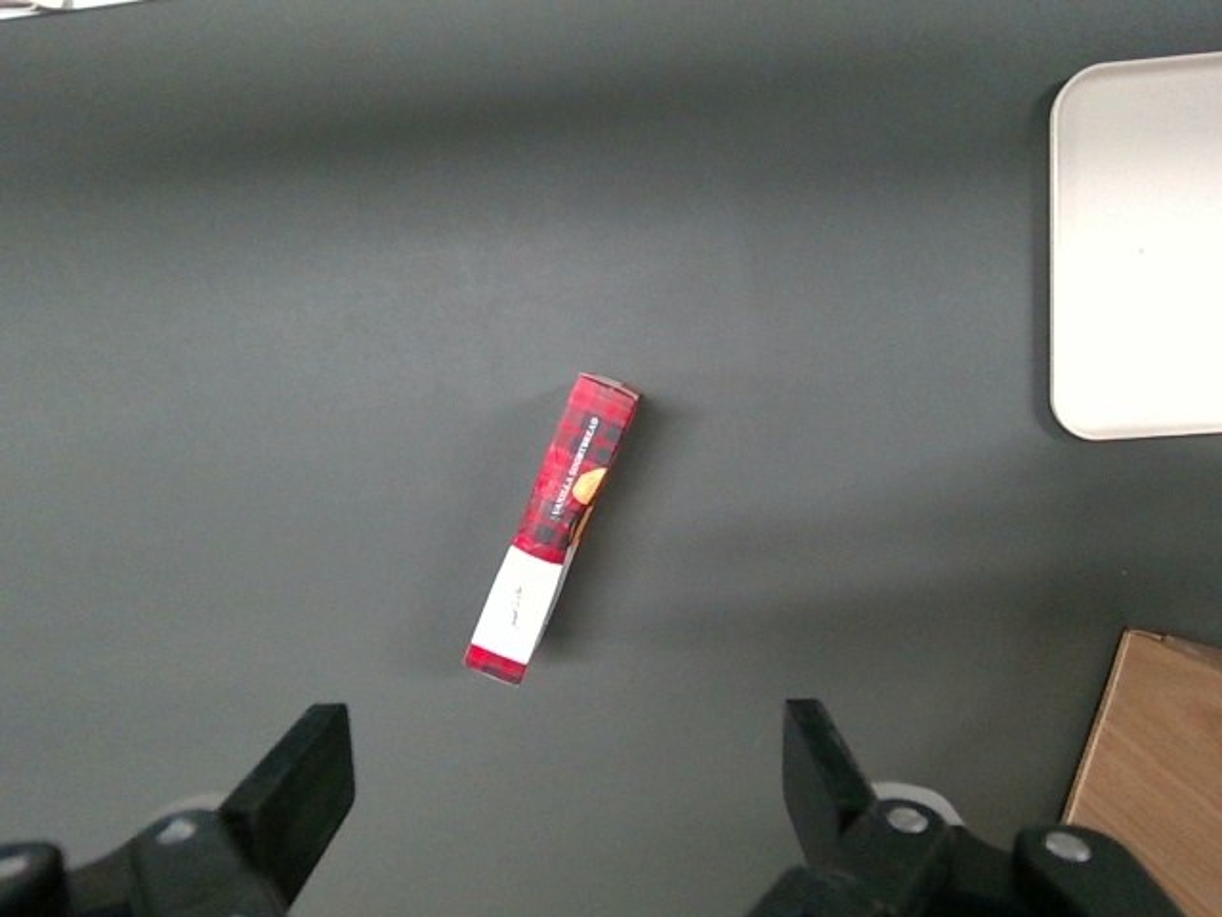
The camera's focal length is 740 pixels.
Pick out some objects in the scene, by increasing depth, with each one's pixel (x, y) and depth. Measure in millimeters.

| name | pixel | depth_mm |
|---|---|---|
| red plaid box | [598, 413] | 483 |
| brown wooden box | [1150, 774] | 516 |
| white tray | [1137, 170] | 533 |

